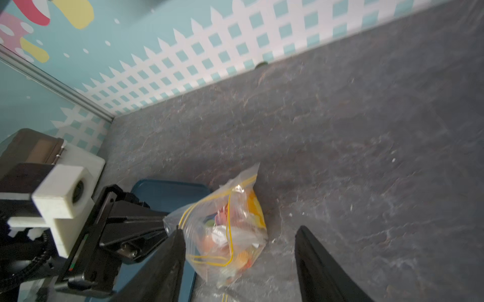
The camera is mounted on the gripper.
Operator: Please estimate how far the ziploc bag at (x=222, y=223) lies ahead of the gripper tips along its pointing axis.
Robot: 6.2 centimeters.
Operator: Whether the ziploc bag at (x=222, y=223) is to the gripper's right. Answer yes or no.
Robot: No.
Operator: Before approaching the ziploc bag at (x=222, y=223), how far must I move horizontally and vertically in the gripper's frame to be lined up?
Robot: 1.7 centimeters left, then 5.9 centimeters down.
